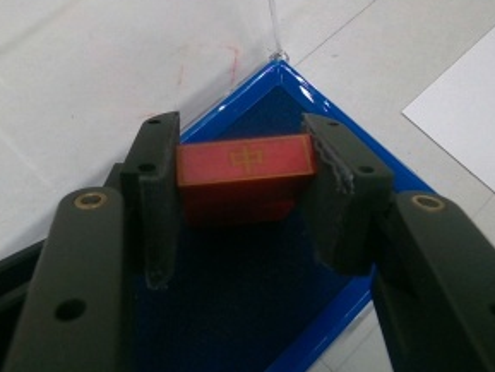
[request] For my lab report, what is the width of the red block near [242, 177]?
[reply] It's about 34 millimeters across.
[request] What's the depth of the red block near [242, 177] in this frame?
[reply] Close to 94 millimeters.
